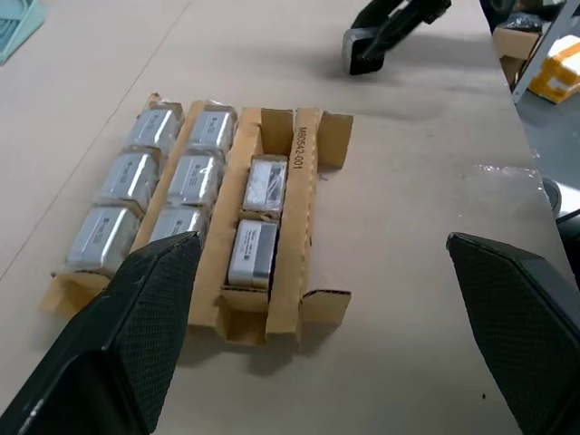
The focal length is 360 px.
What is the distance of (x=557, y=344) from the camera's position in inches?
2.38

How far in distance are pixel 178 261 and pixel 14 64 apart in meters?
0.46

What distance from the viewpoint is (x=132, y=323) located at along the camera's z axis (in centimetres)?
6.1

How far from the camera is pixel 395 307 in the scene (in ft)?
0.74

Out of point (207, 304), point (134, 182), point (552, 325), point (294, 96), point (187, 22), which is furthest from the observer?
point (187, 22)

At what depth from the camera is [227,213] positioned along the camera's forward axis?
0.738 feet

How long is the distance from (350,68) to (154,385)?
36.0cm

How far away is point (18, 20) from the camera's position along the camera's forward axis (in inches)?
16.43

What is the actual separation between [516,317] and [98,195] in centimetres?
22.7

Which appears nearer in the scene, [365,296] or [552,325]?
[552,325]

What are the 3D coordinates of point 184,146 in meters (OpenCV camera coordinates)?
(-0.074, -0.052, 0.246)

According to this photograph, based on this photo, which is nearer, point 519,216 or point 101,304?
point 101,304

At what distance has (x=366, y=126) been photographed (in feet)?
1.07

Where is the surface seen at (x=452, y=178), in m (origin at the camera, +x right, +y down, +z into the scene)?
(0.133, -0.036, 0.292)

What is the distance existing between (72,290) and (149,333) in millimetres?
165

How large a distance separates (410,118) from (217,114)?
0.601 ft

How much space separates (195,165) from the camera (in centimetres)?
23.3

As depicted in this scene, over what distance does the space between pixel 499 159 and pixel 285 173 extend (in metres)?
0.20

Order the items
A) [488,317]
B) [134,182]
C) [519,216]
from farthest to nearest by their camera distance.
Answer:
[519,216] > [134,182] > [488,317]

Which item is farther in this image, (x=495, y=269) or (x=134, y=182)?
(x=134, y=182)

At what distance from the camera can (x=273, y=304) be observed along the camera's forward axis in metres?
0.19

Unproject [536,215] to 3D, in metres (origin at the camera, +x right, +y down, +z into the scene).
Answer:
(0.188, -0.005, 0.271)

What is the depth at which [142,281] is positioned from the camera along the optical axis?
68 mm
